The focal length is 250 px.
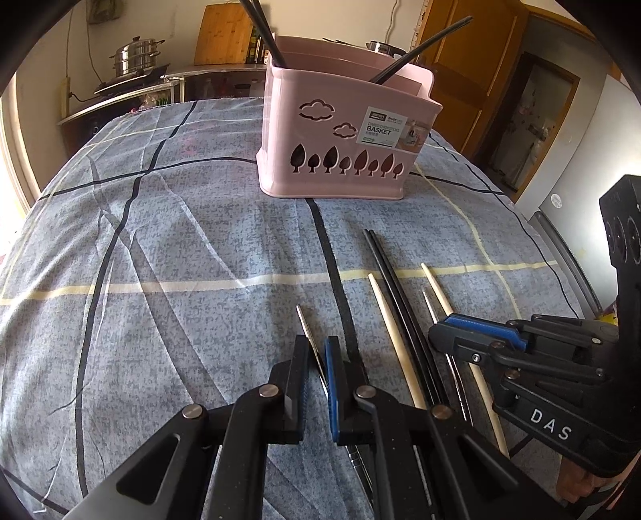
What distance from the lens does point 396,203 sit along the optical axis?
223mm

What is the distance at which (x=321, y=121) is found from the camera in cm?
15.6

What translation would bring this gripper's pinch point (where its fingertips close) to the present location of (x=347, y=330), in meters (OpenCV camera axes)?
(0.017, -0.006, 0.007)

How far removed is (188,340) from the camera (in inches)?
4.50

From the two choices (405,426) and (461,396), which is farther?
(461,396)

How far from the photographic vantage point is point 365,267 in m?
0.167

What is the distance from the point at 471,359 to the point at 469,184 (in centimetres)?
32.7

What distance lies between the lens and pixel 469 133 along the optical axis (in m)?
1.271

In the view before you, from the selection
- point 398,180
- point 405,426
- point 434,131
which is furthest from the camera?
point 434,131

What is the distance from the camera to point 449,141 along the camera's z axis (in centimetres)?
133.0

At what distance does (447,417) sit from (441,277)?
5.36 inches

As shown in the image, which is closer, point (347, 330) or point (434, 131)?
point (347, 330)

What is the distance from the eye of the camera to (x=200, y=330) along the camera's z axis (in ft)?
0.391

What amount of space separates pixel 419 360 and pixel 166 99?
1338 millimetres

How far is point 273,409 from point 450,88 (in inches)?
67.46

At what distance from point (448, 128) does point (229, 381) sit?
1798 millimetres

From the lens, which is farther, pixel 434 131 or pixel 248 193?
pixel 434 131

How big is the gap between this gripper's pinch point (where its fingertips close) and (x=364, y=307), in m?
0.038

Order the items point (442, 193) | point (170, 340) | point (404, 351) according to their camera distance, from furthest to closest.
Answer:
1. point (442, 193)
2. point (404, 351)
3. point (170, 340)

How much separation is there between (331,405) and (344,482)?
5.5cm

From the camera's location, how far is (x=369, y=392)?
0.257 ft

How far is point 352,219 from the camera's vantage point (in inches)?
7.72

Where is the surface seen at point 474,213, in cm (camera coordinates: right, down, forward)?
(19.6, -8.4, 25.5)

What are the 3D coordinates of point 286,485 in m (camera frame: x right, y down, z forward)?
(-0.014, 0.094, 0.083)

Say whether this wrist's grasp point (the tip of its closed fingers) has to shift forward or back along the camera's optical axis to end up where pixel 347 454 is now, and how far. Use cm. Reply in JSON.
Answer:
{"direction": "back", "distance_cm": 3.4}

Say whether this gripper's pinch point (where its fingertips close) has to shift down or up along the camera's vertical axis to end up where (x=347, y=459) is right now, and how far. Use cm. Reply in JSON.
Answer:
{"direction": "down", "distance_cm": 5.2}

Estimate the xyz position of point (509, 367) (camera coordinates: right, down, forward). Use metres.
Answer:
(0.087, 0.039, 0.081)
